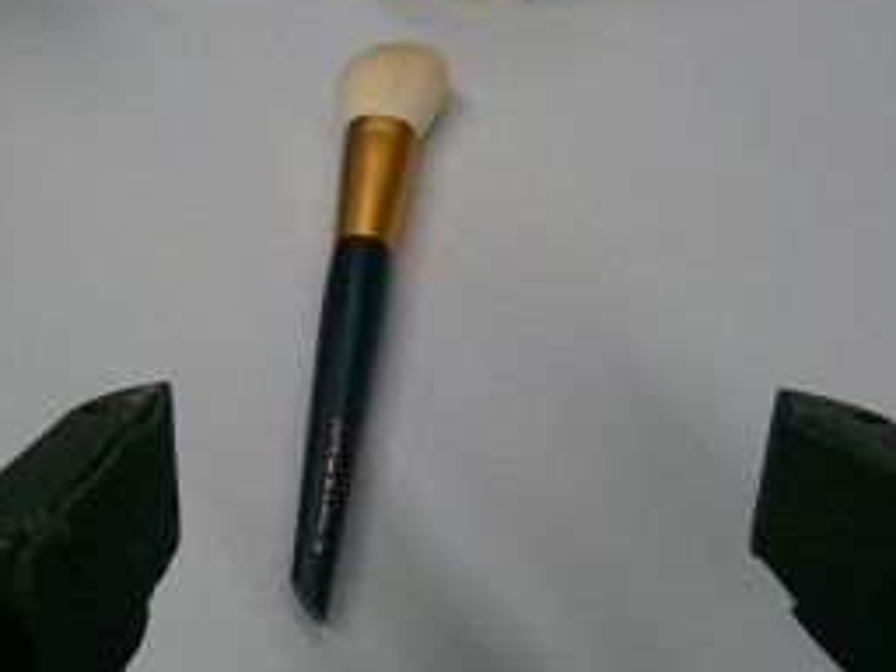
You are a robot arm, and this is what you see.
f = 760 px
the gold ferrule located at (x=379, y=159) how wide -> approx. 0.019 m
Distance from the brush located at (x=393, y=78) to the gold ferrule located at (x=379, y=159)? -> approx. 0.031 m
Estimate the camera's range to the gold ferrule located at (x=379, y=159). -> approx. 0.218 m
